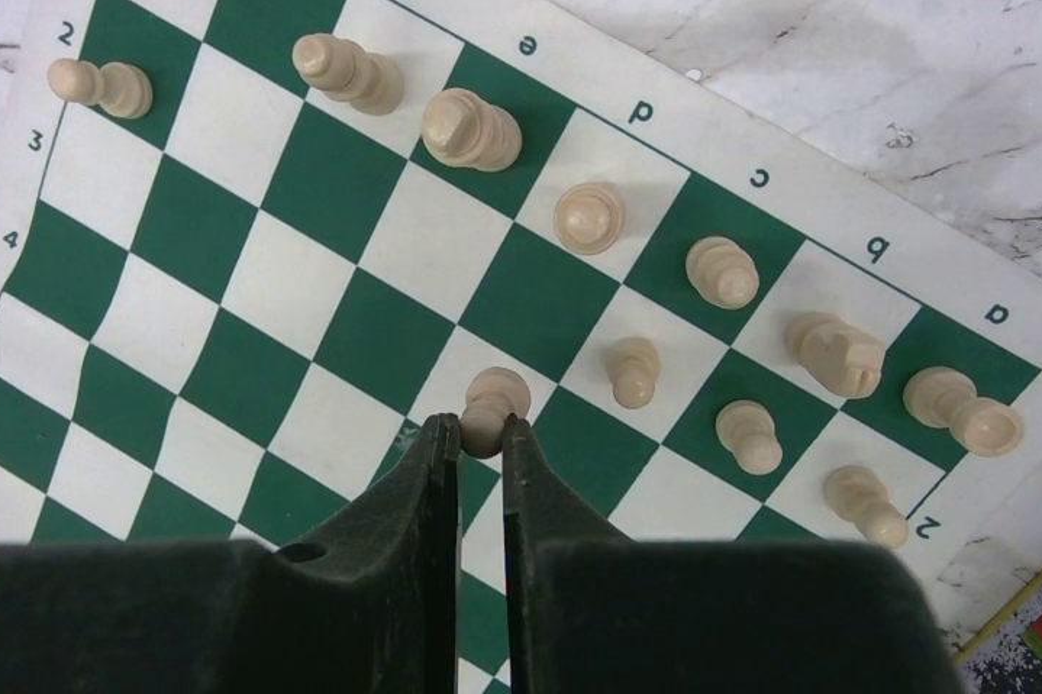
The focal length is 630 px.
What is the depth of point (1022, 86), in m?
0.159
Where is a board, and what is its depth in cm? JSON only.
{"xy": [244, 284], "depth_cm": 20.9}
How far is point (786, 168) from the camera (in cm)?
17.2
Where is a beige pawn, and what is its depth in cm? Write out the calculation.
Location: (944, 404)
Endpoints: (911, 380), (1018, 443)
Size in pixels = sqrt((1018 - 911)^2 + (443 - 380)^2) = 124 px
Real size ≈ 3.1 cm
Distance from the camera = focal length * real size / size in pixels = 630 * 3.1 / 124 = 15.8 cm
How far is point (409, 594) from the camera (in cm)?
6.4
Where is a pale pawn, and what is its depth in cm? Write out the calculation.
Location: (355, 74)
Endpoints: (335, 100), (360, 46)
Size in pixels = sqrt((360 - 335)^2 + (100 - 46)^2) = 60 px
Real size ≈ 1.5 cm
Distance from the camera = focal length * real size / size in pixels = 630 * 1.5 / 60 = 15.8 cm
